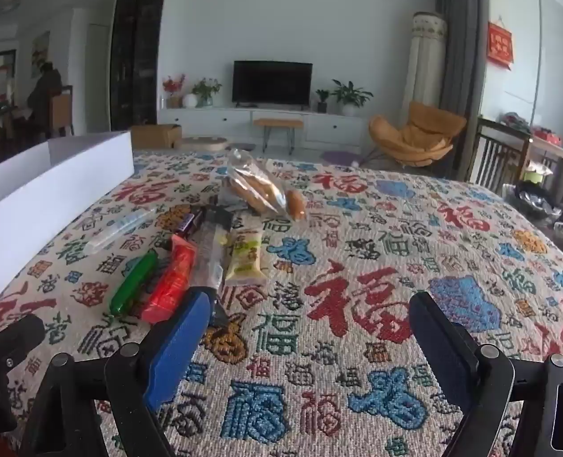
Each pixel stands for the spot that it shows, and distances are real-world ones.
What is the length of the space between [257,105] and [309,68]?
704 millimetres

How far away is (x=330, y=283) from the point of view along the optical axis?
0.29 meters

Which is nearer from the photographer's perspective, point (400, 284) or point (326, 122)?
point (400, 284)

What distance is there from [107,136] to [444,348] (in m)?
0.62

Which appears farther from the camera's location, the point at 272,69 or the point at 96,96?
the point at 96,96

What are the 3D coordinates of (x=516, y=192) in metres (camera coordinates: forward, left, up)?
(0.657, -0.772, 0.112)

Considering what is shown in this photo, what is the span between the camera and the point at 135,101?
280.7 cm

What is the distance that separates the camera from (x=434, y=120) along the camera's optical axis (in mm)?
2025

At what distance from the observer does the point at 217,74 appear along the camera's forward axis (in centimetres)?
268.9

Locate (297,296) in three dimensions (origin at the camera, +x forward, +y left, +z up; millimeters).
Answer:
(272, -15, -69)

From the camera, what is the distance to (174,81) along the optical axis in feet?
8.98

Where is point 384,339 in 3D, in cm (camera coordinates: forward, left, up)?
(22.2, -9.1, -10.2)

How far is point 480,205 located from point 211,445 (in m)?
0.66

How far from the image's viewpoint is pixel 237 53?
256.1 centimetres

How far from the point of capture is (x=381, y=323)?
0.24m

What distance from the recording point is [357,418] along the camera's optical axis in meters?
0.16

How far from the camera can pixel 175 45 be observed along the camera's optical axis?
2.53 m

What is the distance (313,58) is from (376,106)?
873 mm

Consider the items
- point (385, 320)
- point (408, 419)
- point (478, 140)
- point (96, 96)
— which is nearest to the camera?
point (408, 419)

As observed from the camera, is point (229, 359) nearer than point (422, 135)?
Yes

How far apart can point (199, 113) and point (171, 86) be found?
21.76 inches

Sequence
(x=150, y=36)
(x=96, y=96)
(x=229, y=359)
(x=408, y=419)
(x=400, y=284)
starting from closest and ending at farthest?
(x=408, y=419), (x=229, y=359), (x=400, y=284), (x=150, y=36), (x=96, y=96)

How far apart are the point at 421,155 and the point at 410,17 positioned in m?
1.91
